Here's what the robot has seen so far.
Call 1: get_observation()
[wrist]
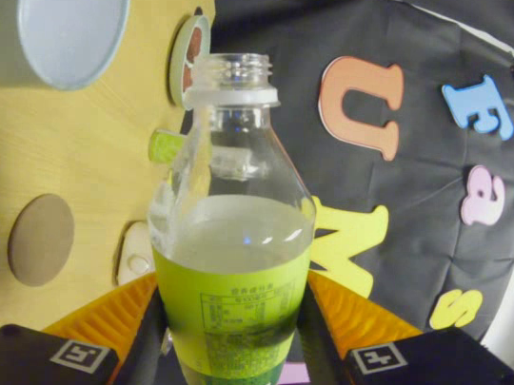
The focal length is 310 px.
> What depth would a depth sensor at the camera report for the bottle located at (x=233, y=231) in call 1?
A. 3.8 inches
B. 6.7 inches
A.
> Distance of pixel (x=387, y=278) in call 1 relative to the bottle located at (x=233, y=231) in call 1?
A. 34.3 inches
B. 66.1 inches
A.
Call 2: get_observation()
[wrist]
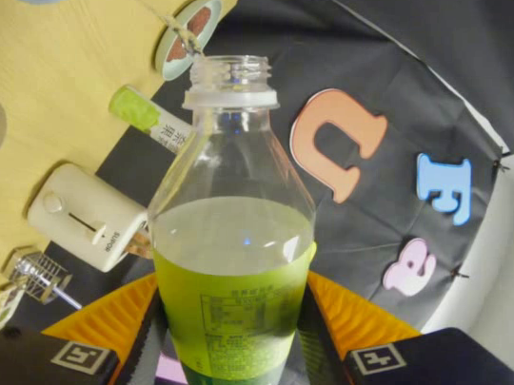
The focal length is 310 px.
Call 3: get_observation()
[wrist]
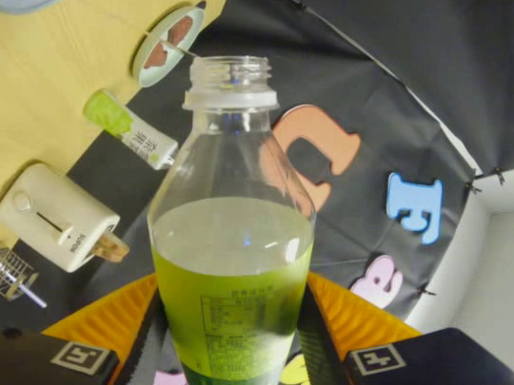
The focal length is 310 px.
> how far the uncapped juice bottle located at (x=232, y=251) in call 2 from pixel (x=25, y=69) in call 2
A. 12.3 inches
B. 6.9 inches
A.
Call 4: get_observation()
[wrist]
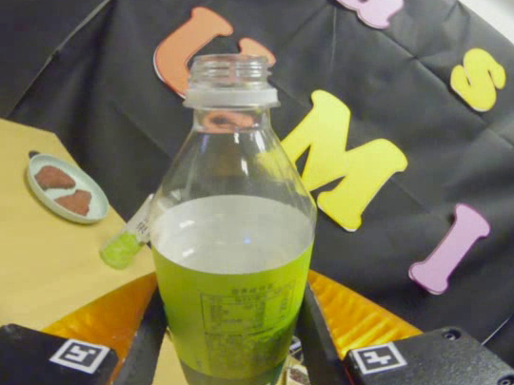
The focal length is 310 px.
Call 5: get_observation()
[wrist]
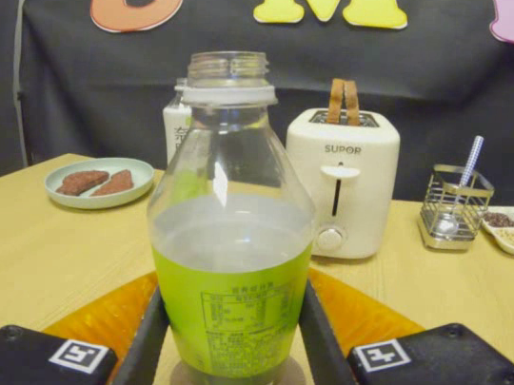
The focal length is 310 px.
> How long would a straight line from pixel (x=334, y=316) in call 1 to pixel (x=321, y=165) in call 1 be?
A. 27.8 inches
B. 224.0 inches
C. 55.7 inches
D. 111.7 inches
A.
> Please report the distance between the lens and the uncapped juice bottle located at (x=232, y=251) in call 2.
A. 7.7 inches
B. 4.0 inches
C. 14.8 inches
B.
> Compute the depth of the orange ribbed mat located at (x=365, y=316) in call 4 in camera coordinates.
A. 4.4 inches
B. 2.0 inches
A.
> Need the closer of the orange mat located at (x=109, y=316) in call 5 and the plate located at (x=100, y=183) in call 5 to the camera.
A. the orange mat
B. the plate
A.
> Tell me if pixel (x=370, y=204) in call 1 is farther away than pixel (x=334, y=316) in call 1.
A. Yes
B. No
A.
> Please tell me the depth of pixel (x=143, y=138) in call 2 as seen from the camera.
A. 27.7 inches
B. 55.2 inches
A.
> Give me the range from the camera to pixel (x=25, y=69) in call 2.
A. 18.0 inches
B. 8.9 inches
B.
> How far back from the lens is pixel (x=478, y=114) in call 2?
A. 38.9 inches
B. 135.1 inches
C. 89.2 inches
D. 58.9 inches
A.
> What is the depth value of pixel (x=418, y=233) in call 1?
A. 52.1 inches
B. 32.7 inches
B.
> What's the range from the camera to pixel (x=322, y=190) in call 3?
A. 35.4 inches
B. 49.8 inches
A.
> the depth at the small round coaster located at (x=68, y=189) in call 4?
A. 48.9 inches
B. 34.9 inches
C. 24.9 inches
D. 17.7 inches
C.
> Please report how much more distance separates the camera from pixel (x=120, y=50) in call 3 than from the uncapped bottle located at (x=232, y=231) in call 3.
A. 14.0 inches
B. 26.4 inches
A.
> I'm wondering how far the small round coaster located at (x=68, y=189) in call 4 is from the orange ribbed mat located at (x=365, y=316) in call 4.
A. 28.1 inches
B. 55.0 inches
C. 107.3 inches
A.
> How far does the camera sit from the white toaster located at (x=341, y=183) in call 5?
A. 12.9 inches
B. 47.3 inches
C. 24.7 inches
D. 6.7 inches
A.
